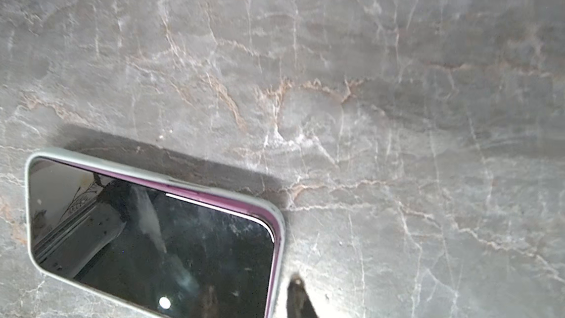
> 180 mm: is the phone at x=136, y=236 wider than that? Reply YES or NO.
NO
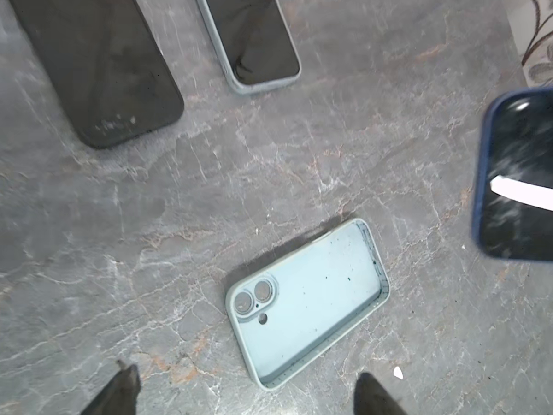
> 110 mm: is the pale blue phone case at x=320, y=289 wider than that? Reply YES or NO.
NO
